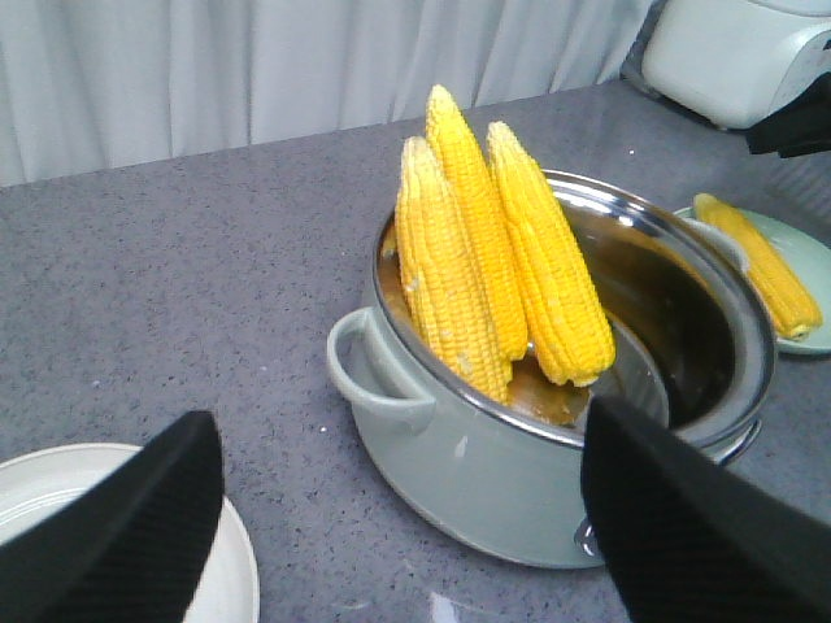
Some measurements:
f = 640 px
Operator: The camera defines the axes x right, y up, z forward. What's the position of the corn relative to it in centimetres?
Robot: (10.8, -2.8, 41.4)
